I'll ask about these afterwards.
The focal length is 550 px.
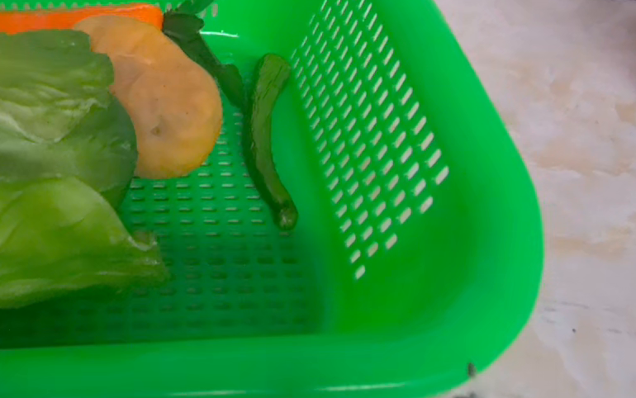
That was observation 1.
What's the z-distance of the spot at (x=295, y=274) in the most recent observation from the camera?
Approximately 26.3cm
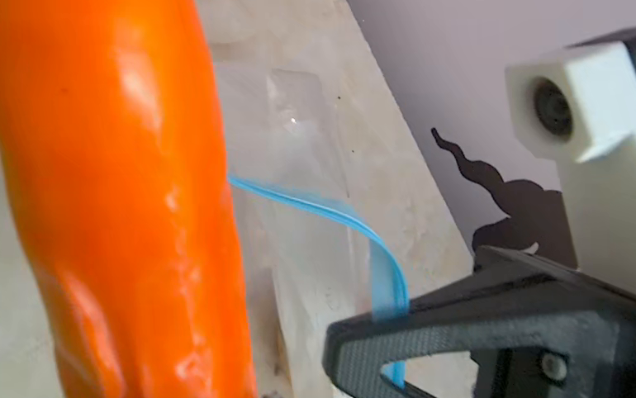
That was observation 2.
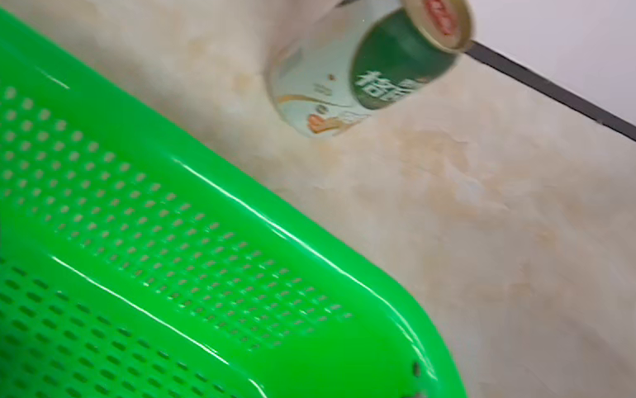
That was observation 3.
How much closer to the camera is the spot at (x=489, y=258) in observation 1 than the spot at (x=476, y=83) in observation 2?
50.1cm
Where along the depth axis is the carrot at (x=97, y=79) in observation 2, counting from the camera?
Approximately 5.1cm
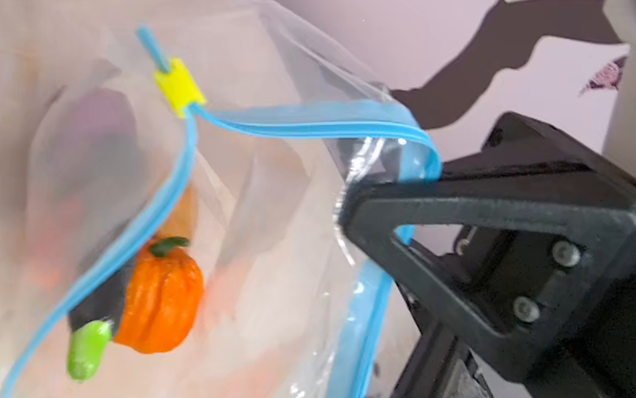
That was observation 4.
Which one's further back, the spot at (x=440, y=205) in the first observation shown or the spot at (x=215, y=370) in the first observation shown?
The spot at (x=440, y=205) in the first observation shown
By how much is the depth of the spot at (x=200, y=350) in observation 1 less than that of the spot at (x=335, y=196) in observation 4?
4.2cm
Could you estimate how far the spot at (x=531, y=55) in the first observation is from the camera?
Approximately 40.4cm
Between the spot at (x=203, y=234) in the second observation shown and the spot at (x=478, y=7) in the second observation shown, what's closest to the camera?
The spot at (x=203, y=234) in the second observation shown
